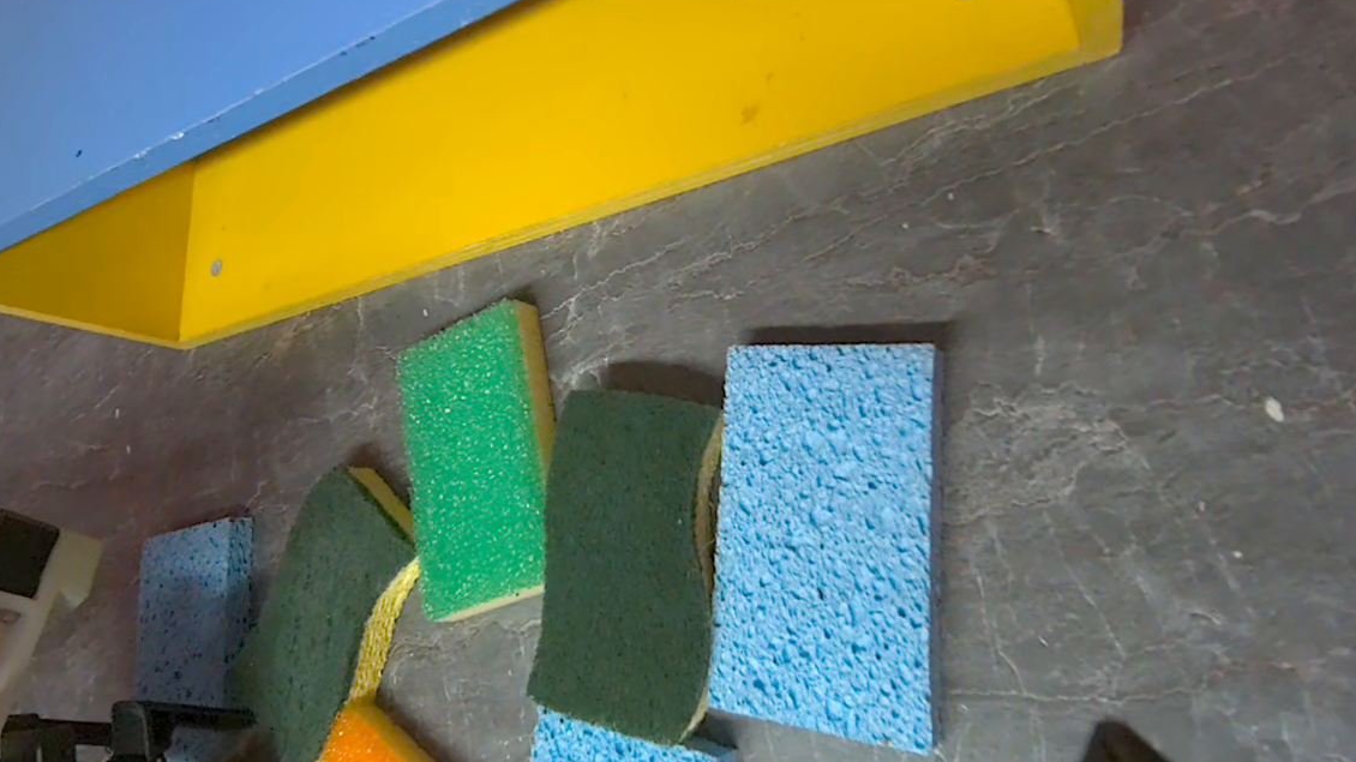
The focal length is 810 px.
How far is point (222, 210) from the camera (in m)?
0.485
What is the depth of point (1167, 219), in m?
0.255
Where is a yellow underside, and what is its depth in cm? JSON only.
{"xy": [774, 31], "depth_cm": 32.5}
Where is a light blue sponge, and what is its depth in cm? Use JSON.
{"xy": [831, 451], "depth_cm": 27.6}
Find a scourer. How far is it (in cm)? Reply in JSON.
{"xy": [639, 447], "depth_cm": 30.1}
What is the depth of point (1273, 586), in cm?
22.4
